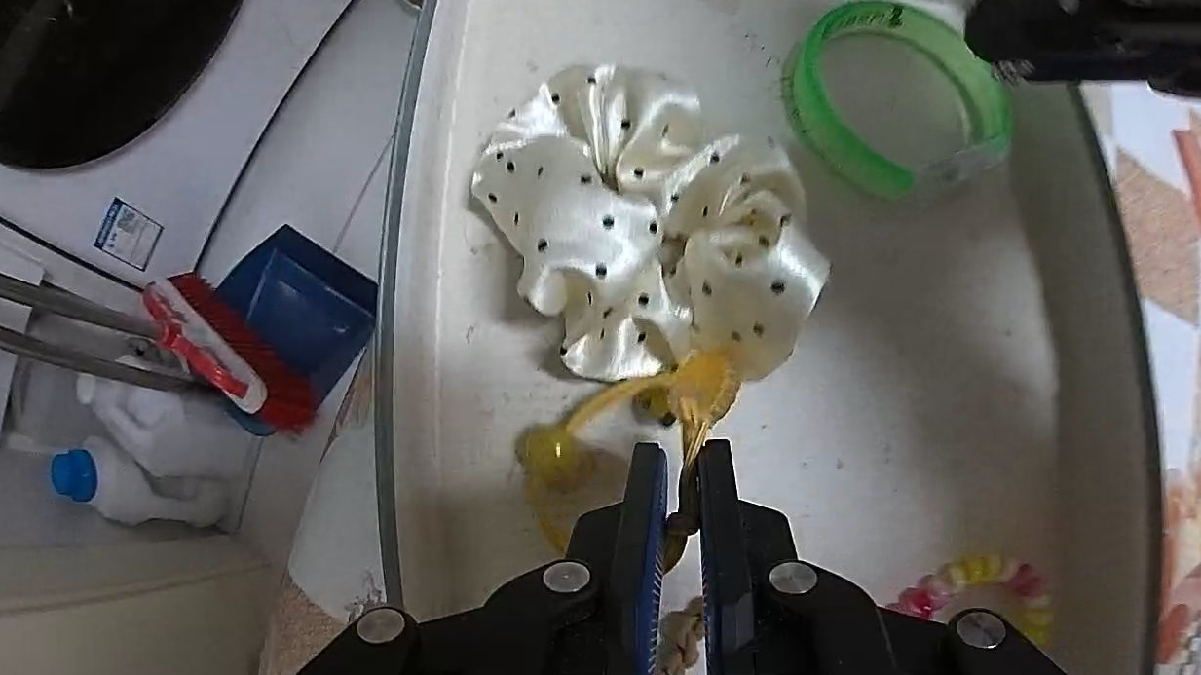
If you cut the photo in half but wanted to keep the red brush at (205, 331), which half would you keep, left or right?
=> Left.
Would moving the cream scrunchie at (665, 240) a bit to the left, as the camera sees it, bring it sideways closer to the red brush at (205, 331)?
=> Yes.
